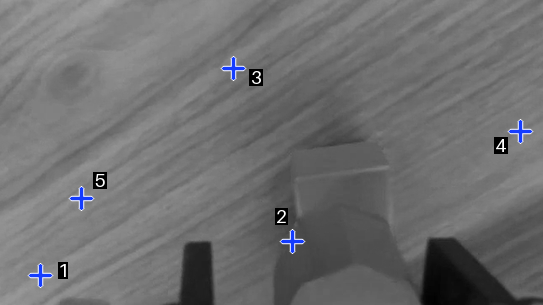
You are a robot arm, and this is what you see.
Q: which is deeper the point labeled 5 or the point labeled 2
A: the point labeled 5
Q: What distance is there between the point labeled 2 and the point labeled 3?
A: 70 millimeters
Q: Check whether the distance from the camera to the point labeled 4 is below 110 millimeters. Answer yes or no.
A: no
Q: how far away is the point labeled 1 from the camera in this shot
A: 248 millimeters
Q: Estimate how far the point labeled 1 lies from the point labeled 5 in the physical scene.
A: 41 millimeters
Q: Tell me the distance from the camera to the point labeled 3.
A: 224 millimeters
